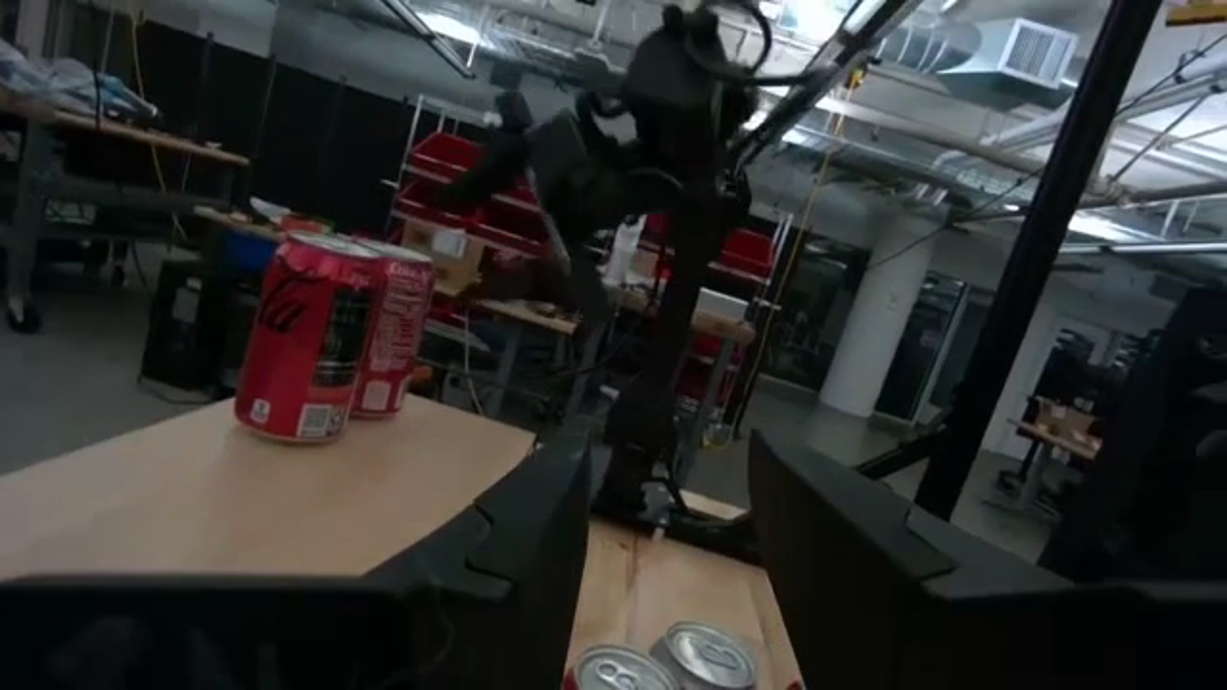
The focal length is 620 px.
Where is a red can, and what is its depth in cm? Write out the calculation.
Pixel: (321, 276)
Opposite edges: (284, 440), (333, 237)
Size in pixels = √((333 - 284)² + (440 - 237)²) = 209 px
True size ≈ 12.8 cm
Depth = focal length · true size / size in pixels = 620 · 12.8 / 209 = 38.0 cm
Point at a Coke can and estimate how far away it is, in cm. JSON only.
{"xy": [610, 660], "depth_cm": 32.6}
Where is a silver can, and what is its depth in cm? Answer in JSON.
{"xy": [704, 658], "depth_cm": 34.6}
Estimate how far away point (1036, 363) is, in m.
4.60
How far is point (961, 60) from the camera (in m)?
2.92
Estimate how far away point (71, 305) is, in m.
3.17
